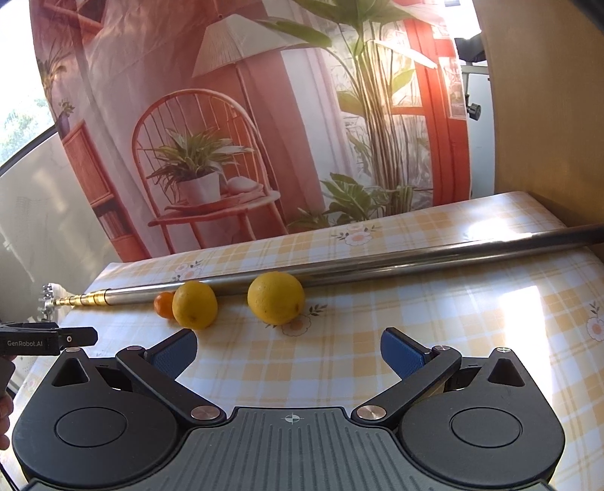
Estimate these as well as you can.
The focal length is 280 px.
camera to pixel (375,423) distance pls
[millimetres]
55 mm
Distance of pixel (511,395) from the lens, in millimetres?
51 mm
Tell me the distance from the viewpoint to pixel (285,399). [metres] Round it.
0.22 m
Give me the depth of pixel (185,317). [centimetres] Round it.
30 cm
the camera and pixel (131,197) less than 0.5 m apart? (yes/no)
no
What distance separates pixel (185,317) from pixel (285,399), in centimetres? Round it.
15 cm
